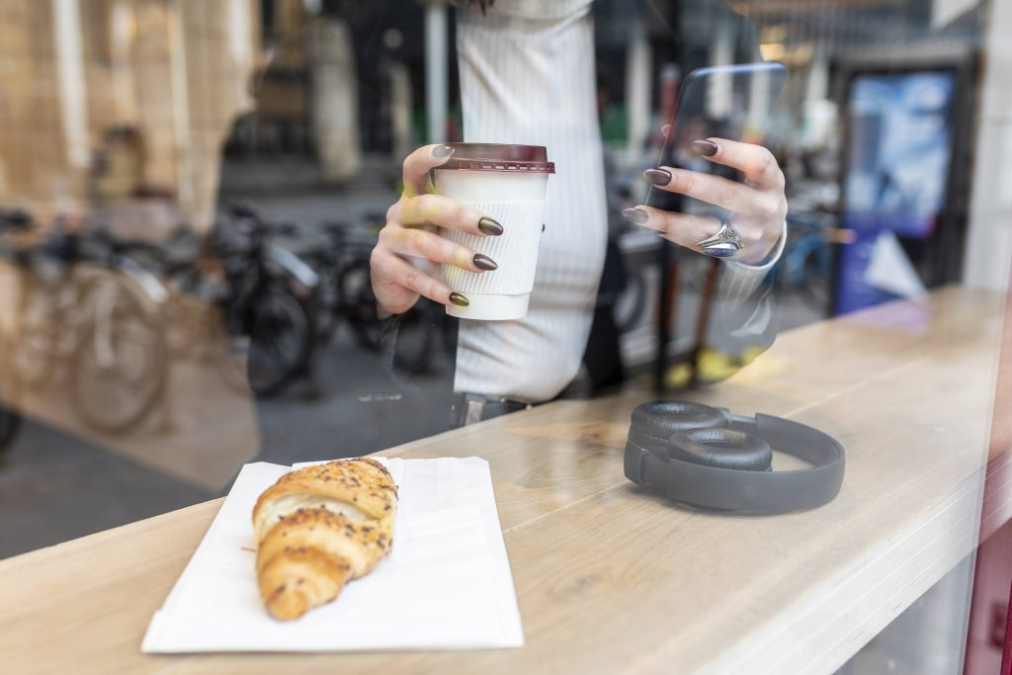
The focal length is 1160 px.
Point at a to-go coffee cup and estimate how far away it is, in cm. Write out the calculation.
Position in the image: (511, 208)
Opposite edges: (495, 319), (499, 144)
Apparent size = sqrt((499 - 495)^2 + (319 - 144)^2) = 175 px
Real size: about 11.7 cm
Distance from the camera = focal length * real size / apparent size = 1160 * 11.7 / 175 = 77.6 cm
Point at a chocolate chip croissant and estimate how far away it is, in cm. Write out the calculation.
Position in the image: (322, 533)
Opposite edges: (265, 603), (379, 464)
Apparent size = sqrt((379 - 265)^2 + (603 - 464)^2) = 180 px
Real size: about 10.3 cm
Distance from the camera = focal length * real size / apparent size = 1160 * 10.3 / 180 = 66.4 cm
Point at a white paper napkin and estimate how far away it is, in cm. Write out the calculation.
Position in the image: (375, 606)
Opposite edges: (156, 613), (505, 554)
Apparent size = sqrt((505 - 156)^2 + (613 - 554)^2) = 354 px
Real size: about 20.2 cm
Distance from the camera = focal length * real size / apparent size = 1160 * 20.2 / 354 = 66.2 cm
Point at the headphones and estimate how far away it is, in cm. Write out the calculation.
Position in the image: (728, 458)
Opposite edges: (626, 444), (842, 477)
Apparent size = sqrt((842 - 626)^2 + (477 - 444)^2) = 219 px
Real size: about 14.8 cm
Distance from the camera = focal length * real size / apparent size = 1160 * 14.8 / 219 = 78.4 cm
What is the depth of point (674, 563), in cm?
70.8
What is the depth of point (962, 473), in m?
0.84
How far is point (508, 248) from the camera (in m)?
0.78
